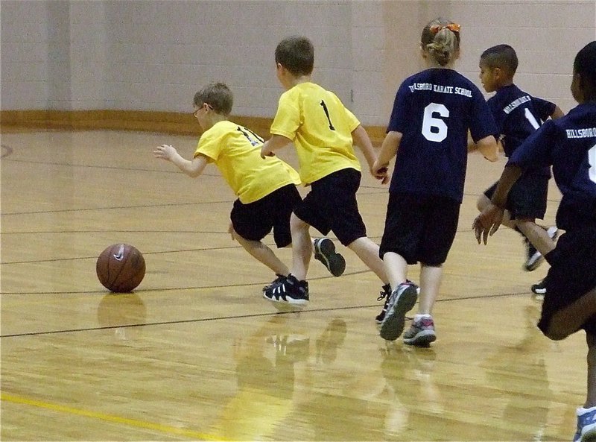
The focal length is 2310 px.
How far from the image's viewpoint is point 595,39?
2708cm

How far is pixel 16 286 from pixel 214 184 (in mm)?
11226

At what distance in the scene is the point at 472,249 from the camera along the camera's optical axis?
617 inches

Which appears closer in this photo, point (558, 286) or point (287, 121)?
point (558, 286)

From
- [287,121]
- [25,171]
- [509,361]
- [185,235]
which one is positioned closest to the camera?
[509,361]

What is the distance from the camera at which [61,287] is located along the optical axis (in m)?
12.9

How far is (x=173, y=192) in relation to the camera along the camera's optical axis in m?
22.5

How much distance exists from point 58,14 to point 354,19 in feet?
26.5

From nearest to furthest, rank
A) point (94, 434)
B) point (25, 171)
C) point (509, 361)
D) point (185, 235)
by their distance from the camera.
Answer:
point (94, 434)
point (509, 361)
point (185, 235)
point (25, 171)

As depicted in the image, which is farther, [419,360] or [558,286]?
[419,360]

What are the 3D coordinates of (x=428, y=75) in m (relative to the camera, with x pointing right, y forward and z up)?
(0.58, 10.23, 0.64)

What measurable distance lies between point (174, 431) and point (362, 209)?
12.4m

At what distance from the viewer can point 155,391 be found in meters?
8.51

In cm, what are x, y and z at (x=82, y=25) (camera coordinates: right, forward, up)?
(-365, 3916, 330)

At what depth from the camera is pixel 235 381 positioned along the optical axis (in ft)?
29.0

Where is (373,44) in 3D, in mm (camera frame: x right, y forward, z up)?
(1044, 31937, 2438)

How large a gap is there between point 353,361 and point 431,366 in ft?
1.19

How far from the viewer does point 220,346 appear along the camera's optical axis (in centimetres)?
1013

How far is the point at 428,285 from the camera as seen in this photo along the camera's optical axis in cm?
1030

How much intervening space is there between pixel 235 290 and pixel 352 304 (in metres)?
1.00

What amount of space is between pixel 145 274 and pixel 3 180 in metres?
11.1

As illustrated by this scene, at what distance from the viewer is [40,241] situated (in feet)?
53.3
